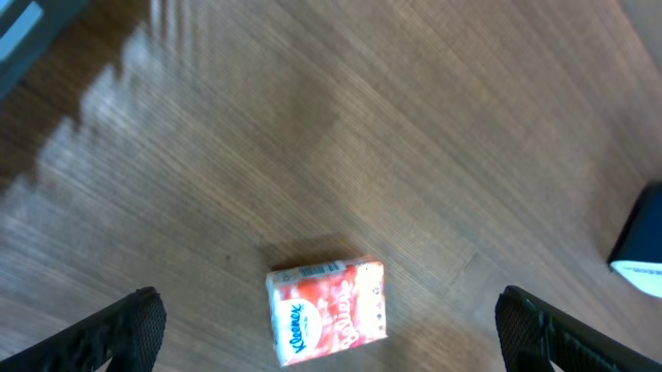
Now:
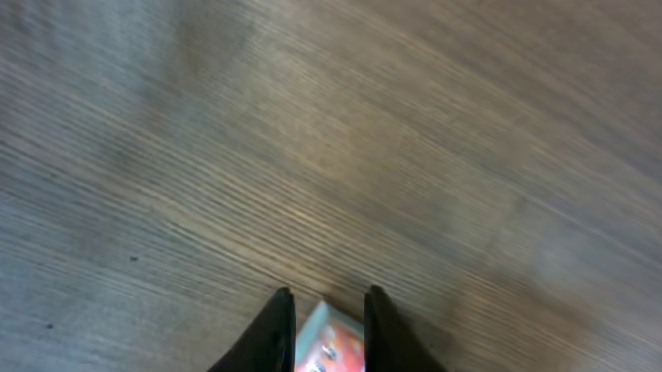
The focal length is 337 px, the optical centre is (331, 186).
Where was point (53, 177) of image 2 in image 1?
[189, 191]
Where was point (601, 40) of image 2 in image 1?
[535, 162]
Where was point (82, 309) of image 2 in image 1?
[183, 288]
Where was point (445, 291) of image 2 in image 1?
[421, 310]
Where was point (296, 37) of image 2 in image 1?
[363, 127]
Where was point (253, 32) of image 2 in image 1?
[338, 119]
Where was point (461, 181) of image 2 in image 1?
[444, 237]
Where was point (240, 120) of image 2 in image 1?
[318, 174]
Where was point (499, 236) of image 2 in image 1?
[460, 277]
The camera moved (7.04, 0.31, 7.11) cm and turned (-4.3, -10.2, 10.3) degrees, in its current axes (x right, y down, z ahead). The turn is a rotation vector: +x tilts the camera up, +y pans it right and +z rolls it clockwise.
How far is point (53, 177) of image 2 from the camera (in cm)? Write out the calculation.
In image 1: (189, 191)
Lens distortion: small
With the camera's turn undone = (189, 191) rotated by (4.3, 10.2, -10.3) degrees = (256, 185)
Shift in x = 256 − 53 = 203 px
Pixels from centre = 256 − 331 = -75 px
Depth = (focal length × move right − pixels from centre × move ahead) ÷ shift = (337 × 7.04 − (-75) × 7.11) ÷ 203 = (2372.48 − (-533.25)) ÷ 203 = 2905.73 ÷ 203 = 14.3 cm
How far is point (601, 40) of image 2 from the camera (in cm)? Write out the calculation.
In image 1: (535, 162)
Lens distortion: small
With the camera's turn undone = (535, 162) rotated by (4.3, 10.2, -10.3) degrees = (620, 84)
Shift in y = 84 − 40 = 44 px
Pixels from centre = 84 − 186 = -102 px
Depth = (focal length × move down − pixels from centre × move ahead) ÷ shift = (337 × 0.31 − (-102) × 7.11) ÷ 44 = (104.47 − (-725.22)) ÷ 44 = 829.69 ÷ 44 = 18.9 cm
